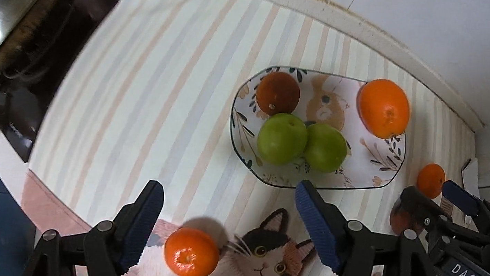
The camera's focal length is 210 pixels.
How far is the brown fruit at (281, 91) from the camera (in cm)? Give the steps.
Physical size ~ 5.4 cm
Edge pixels: (255, 96), (300, 89)
Size in the image = sqrt((300 - 255)**2 + (96 - 89)**2) = 46 px
Depth = focal length * physical size / size in the image = 210 * 5.4 / 46 = 24.7 cm
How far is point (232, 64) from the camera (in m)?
0.300
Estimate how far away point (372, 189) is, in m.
0.250
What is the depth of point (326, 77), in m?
0.268
